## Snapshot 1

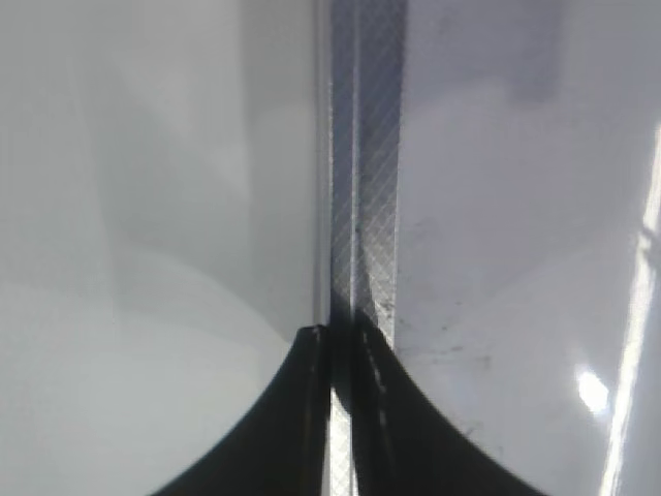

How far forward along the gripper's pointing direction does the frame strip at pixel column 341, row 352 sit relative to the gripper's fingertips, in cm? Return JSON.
{"result_cm": 1.0}

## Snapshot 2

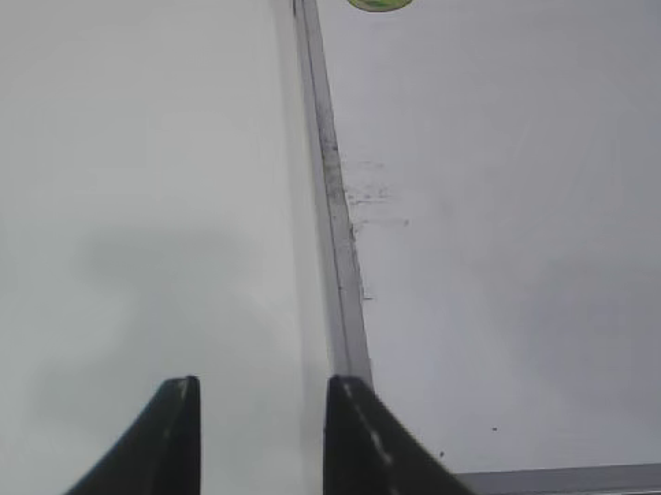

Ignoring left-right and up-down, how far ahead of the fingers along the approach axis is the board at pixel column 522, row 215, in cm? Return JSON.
{"result_cm": 27.5}

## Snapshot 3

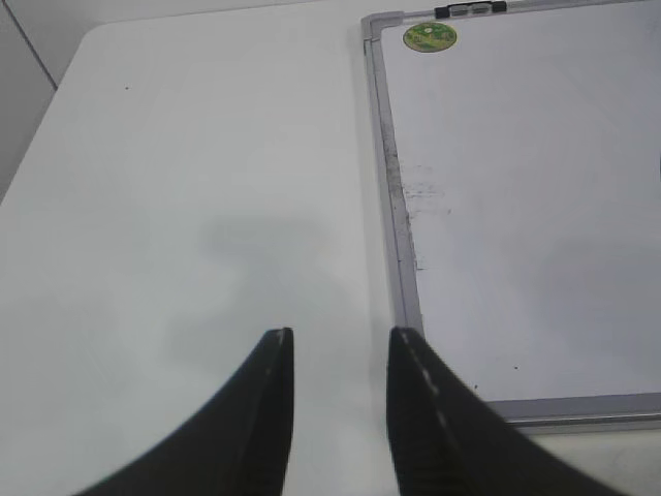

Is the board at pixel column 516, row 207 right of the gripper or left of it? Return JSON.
{"result": "right"}

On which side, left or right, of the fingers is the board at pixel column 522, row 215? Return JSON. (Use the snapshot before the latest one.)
{"result": "right"}

